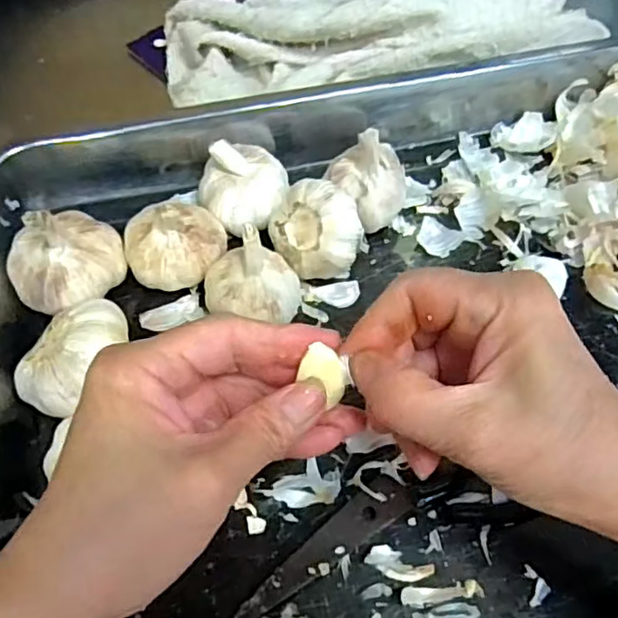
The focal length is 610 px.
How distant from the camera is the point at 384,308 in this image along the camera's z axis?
22.6 centimetres

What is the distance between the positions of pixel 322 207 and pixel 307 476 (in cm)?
14.9

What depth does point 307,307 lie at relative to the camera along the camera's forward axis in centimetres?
37.5

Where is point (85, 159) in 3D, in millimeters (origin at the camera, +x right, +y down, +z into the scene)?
(-145, -98, 406)

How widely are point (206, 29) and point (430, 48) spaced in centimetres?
16.4

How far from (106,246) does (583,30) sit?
1.321ft

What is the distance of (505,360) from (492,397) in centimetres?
1.4

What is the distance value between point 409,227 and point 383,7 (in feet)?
0.519

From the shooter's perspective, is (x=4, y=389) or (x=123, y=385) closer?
(x=123, y=385)

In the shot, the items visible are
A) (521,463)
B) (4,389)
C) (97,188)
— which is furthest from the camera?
(97,188)

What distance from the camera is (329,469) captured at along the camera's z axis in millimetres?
319

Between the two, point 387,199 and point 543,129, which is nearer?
point 387,199

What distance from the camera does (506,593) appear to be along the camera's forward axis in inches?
11.30

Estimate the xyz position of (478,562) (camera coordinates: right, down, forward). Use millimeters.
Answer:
(82, 123, 294)

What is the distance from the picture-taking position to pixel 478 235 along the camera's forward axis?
399mm

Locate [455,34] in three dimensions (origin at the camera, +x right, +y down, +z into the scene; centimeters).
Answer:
(10.7, -20.0, 44.5)

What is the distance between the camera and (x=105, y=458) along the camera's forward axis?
19.3cm

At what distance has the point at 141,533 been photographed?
189mm

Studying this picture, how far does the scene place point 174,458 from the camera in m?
0.193

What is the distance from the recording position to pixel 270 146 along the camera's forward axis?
42.6 cm

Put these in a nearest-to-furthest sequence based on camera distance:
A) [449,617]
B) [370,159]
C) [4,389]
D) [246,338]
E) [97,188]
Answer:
[246,338]
[449,617]
[4,389]
[370,159]
[97,188]

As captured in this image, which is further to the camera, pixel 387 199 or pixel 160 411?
pixel 387 199

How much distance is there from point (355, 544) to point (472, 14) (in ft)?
1.236
